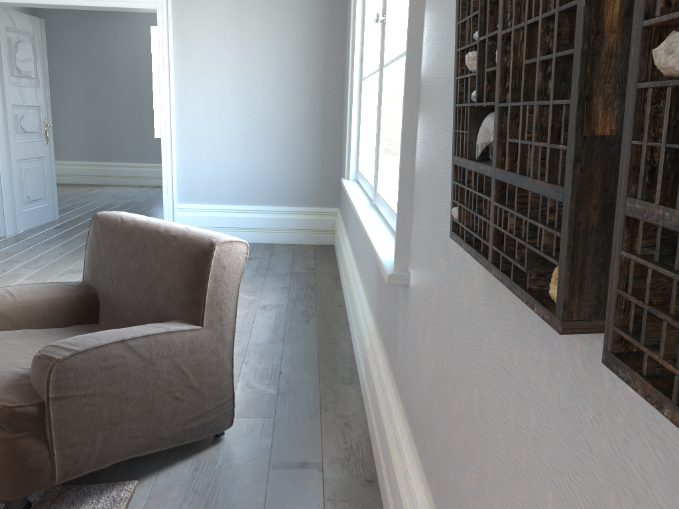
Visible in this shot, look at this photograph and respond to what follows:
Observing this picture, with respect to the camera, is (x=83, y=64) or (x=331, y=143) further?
(x=83, y=64)

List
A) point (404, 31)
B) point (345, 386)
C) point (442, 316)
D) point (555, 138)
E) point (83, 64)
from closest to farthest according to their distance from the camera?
1. point (555, 138)
2. point (442, 316)
3. point (345, 386)
4. point (83, 64)
5. point (404, 31)

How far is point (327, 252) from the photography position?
5358 millimetres

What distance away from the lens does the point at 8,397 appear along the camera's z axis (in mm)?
1616

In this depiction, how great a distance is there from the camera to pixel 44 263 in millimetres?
4641

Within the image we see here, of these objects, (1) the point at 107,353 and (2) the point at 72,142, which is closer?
(1) the point at 107,353

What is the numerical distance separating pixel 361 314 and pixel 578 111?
2430 millimetres

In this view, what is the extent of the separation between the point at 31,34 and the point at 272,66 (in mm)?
2528

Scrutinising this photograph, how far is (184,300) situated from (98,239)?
1.95ft

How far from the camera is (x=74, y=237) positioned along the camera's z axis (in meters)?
5.58

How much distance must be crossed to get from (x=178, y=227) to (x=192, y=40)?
3.58 metres

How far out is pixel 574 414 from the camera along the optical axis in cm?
67

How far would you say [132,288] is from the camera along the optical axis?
2.23m

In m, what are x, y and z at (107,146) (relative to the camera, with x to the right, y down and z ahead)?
(-3.67, -1.65, 9.30)

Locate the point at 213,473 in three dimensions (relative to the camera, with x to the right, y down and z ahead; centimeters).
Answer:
(-44, 77, 204)

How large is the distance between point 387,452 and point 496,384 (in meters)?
0.98

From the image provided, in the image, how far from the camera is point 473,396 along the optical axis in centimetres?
106

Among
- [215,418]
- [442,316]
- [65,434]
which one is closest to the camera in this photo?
[442,316]

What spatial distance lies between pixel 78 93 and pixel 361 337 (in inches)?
318

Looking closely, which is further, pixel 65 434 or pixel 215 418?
pixel 215 418

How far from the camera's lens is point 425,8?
160 centimetres

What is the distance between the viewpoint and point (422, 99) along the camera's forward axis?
1.61m

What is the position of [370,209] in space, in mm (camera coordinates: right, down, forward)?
(153, -207, 2923)
